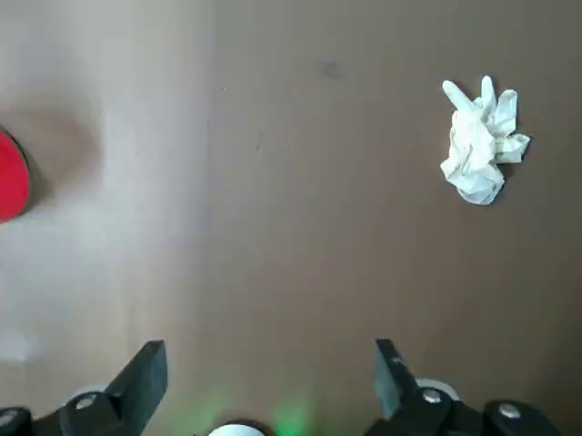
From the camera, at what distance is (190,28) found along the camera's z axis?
512 mm

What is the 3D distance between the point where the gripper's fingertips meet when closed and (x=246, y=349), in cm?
53.8

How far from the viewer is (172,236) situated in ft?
1.980

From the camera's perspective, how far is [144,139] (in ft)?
1.840

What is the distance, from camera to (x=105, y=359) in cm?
68.2

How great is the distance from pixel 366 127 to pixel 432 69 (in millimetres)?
122

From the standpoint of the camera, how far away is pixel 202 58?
522 millimetres

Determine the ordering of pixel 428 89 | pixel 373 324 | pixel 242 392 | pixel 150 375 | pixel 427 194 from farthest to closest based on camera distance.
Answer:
pixel 242 392
pixel 373 324
pixel 427 194
pixel 428 89
pixel 150 375

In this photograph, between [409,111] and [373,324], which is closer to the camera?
[409,111]

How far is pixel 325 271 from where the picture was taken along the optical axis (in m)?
0.603

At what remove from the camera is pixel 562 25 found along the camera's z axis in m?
0.482

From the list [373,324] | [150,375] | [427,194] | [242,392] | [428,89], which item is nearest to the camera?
[150,375]

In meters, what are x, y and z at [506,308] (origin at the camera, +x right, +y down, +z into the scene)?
(0.369, 0.153, 0.600)

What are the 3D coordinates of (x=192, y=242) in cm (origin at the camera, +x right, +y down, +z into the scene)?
(-17.1, 3.9, 60.4)

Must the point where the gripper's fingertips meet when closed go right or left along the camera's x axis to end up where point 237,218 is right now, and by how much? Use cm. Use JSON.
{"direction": "left", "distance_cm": 8.2}

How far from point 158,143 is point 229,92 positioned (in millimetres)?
142

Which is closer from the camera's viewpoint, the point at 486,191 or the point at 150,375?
the point at 150,375

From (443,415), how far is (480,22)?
1.844ft

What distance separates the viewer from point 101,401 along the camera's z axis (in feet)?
0.331

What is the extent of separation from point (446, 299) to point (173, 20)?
0.620 m

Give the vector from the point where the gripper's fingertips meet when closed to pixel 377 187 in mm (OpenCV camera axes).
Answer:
(144, -105, 403)

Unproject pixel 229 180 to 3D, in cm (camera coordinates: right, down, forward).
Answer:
(-10.1, -6.4, 57.0)

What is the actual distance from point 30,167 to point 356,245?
0.560m

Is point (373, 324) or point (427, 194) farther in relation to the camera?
point (373, 324)

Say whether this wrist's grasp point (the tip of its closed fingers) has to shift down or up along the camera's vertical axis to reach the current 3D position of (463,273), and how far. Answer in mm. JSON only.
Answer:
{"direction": "down", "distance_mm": 37}

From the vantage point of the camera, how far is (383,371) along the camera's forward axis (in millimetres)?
122

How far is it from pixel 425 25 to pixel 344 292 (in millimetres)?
429
